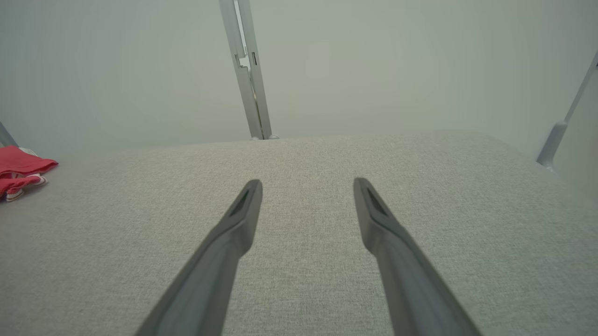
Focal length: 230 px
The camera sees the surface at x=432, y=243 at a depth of 224 mm.
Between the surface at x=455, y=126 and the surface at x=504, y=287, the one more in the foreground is the surface at x=504, y=287.
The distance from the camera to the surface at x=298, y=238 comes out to 240 mm.
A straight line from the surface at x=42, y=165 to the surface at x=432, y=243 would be 696 mm long.
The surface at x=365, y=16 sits 590 mm from the camera.
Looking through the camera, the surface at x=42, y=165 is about 444 mm away.
